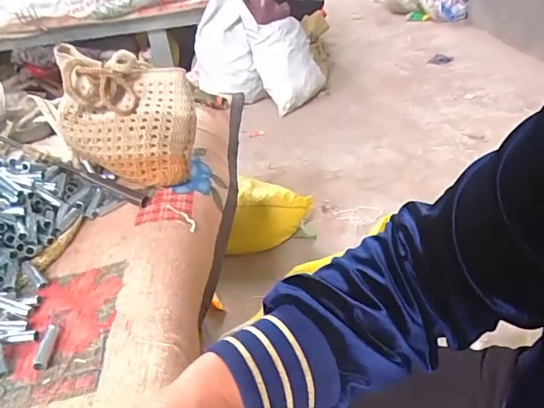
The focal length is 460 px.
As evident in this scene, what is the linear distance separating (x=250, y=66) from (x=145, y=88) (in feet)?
5.38

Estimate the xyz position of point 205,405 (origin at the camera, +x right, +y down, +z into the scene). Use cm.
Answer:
(-3.6, 10.8, 24.5)

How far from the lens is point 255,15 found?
6.831 ft

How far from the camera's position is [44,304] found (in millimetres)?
470

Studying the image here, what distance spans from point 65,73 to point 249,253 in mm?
825

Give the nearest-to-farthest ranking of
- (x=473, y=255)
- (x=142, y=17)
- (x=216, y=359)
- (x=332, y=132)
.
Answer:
(x=216, y=359), (x=473, y=255), (x=332, y=132), (x=142, y=17)

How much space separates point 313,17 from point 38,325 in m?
2.57

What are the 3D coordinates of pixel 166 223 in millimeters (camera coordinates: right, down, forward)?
(-129, 23, 557)

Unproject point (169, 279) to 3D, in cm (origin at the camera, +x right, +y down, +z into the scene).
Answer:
(-10.6, 7.9, 47.2)

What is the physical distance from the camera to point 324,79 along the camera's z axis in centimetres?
239.3

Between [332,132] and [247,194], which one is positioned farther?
[332,132]

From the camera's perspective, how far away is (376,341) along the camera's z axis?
29.6 cm

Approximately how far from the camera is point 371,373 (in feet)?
0.94

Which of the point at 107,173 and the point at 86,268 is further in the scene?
the point at 107,173

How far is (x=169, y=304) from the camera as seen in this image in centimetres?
44.2

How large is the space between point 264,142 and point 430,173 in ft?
2.35

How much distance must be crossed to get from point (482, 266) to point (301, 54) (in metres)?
2.14

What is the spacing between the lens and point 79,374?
0.39 m

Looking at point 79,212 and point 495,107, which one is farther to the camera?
point 495,107

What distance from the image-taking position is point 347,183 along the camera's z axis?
1.62m

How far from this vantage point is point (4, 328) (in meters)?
0.43

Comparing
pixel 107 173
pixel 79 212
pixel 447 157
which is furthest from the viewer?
pixel 447 157

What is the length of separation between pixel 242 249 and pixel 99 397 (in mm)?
968
